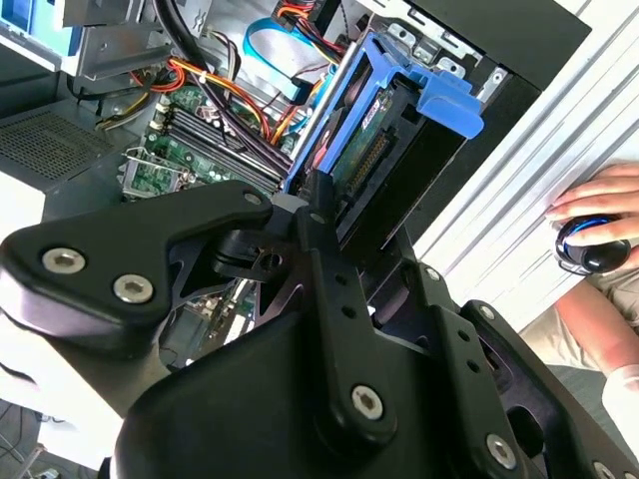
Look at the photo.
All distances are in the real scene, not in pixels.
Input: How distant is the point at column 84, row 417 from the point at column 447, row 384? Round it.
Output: The distance is about 7 cm.
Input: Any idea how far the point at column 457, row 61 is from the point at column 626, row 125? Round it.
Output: About 27 cm, straight-line.
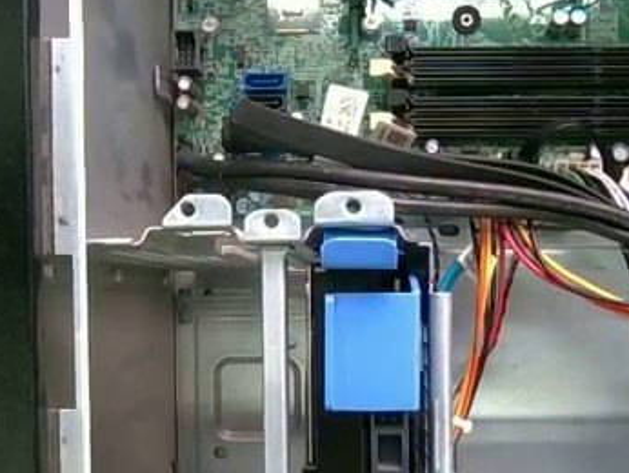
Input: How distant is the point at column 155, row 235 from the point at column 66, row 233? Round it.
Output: The distance is about 2 cm.
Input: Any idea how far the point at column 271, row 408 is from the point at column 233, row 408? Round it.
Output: About 16 cm, straight-line.
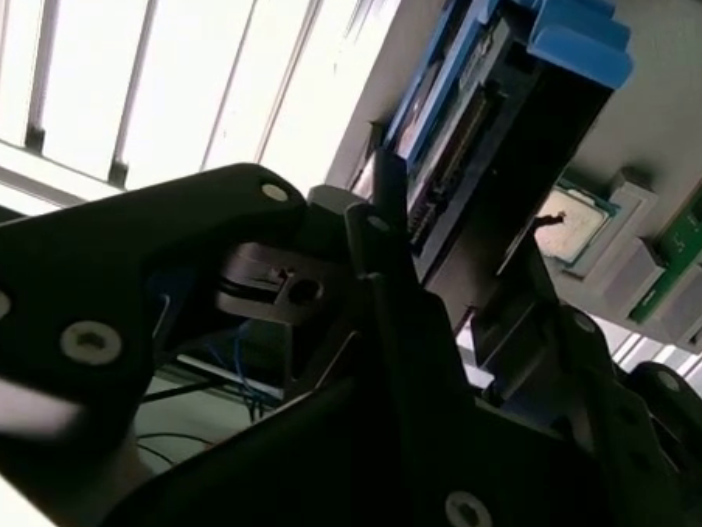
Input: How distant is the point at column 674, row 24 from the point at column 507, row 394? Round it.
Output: The distance is about 19 cm.
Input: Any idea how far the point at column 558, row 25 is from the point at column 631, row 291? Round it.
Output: About 21 cm, straight-line.
